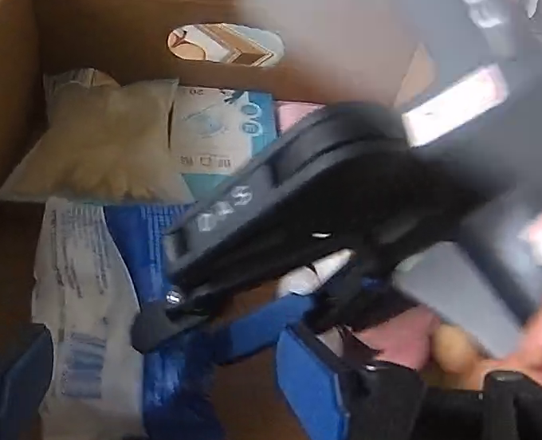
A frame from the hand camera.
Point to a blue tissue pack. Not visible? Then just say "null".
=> (154, 361)
